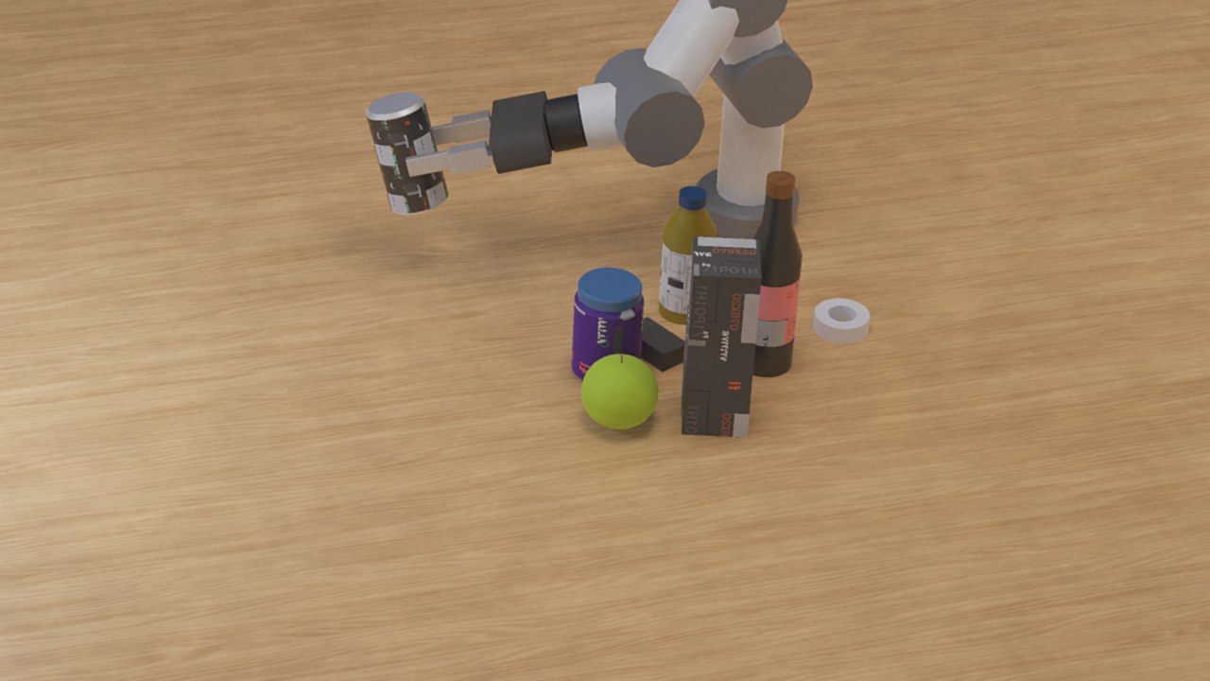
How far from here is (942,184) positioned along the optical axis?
339.1 cm

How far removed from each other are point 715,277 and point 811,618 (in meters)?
0.362

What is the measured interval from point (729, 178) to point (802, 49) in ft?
1.510

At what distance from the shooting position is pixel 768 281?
9.749 feet

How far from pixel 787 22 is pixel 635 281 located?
0.845 m

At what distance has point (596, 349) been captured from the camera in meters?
2.979

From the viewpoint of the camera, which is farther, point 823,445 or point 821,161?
point 821,161

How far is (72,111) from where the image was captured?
11.298 ft

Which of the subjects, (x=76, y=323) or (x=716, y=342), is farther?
(x=76, y=323)

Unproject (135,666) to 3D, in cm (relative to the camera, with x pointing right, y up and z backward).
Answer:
(-43.2, -29.9, -260.8)

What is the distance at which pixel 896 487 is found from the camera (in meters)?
2.887

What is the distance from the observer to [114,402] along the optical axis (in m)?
2.949

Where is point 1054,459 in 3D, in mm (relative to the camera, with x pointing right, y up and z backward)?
(466, -123, -2940)

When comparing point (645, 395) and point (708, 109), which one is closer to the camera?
point (645, 395)

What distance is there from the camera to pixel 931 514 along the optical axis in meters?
2.853

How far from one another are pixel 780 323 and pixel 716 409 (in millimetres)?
137

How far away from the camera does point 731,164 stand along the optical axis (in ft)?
10.636
